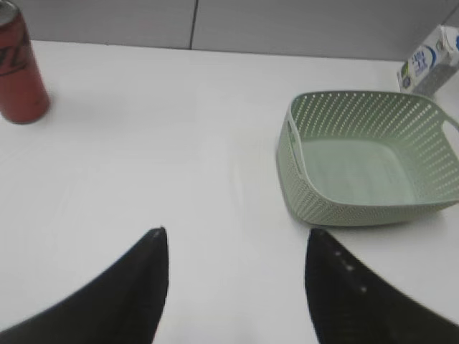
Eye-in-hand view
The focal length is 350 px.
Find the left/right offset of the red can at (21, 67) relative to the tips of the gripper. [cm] Left: 20.9cm
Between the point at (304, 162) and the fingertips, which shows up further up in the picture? The point at (304, 162)
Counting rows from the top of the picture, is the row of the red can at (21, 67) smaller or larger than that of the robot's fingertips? Smaller
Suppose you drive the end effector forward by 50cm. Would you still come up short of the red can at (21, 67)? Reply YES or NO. NO
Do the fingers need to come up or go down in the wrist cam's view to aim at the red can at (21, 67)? Up
